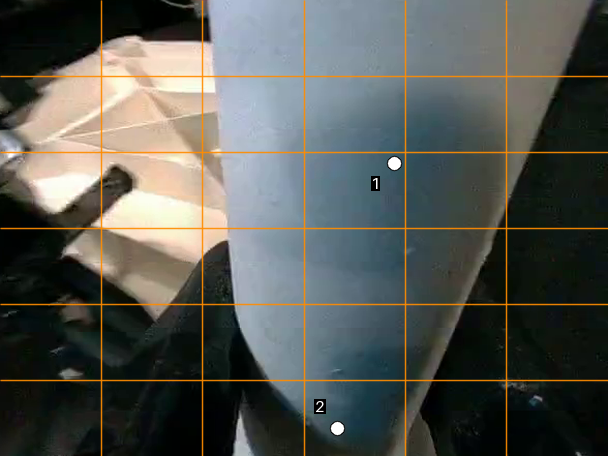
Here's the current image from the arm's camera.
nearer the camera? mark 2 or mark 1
Mark 1
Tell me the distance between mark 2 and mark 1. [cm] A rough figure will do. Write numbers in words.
Five centimetres
